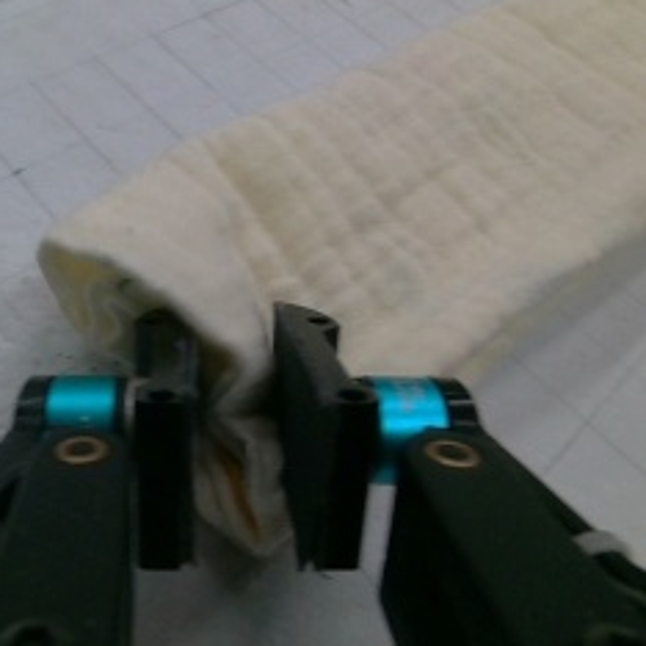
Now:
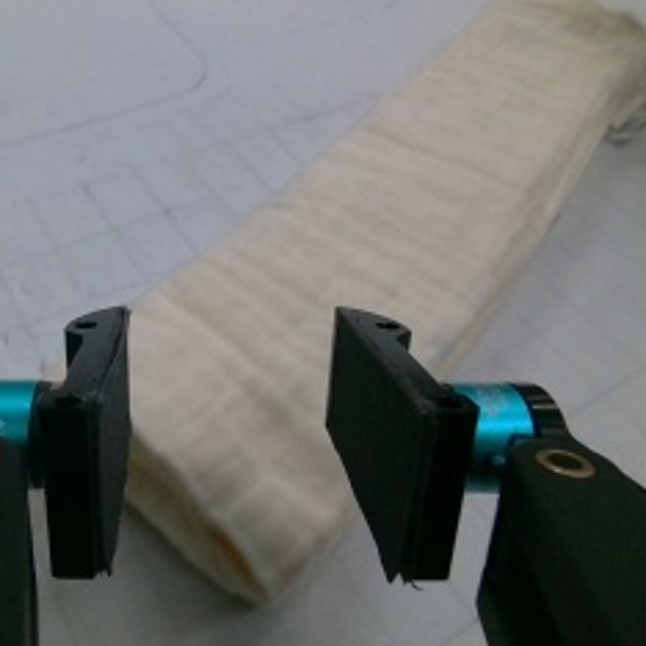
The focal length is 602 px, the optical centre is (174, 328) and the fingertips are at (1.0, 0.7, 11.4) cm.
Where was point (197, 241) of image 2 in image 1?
[63, 213]
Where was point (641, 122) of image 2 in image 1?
out of view
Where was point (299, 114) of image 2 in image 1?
[194, 9]
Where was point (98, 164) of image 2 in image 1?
out of view
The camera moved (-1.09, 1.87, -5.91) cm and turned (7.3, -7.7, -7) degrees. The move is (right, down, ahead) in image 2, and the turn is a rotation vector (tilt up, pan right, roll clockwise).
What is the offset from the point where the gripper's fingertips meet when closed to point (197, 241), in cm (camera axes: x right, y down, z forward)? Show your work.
In image 1: (63, 213)
Lens distortion: small
Without the rotation = (63, 213) rotated by (-7.3, 7.7, 7) degrees = (156, 285)
Shift in y = 285 - 241 = 44 px
Pixels from centre = 285 - 328 = -43 px
Depth = (focal length · move down - pixels from centre · move ahead) / shift = (602 · 1.87 - (-43) · (-5.91)) / 44 = (1125.74 - 254.13) / 44 = 871.61 / 44 = 19.8 cm
Right of the camera = (x - centre x) · depth / focal length = (197 - 174) · 19.8 / 602 = 0.8 cm
Down from the camera = (y - centre y) · depth / focal length = (241 - 328) · 19.8 / 602 = -2.9 cm
From the fingertips = (right, down, depth) - fingertips = (0.8, -2.9, 19.8) - (1.0, 0.7, 11.4) = (-0.2, -3.6, 8.4) cm
Between the fingers? no
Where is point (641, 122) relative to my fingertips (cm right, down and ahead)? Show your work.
In image 1: out of view, so can't triangulate
Depth by eye ≈ 26.0 cm
Right of the camera ≈ 20.5 cm
Down from the camera ≈ -9.0 cm
From the fingertips = (right, down, depth) - fingertips = (20.5, -9.0, 26.0) - (1.0, 0.7, 11.4) = (19.5, -9.7, 14.6) cm
Between the fingers? no
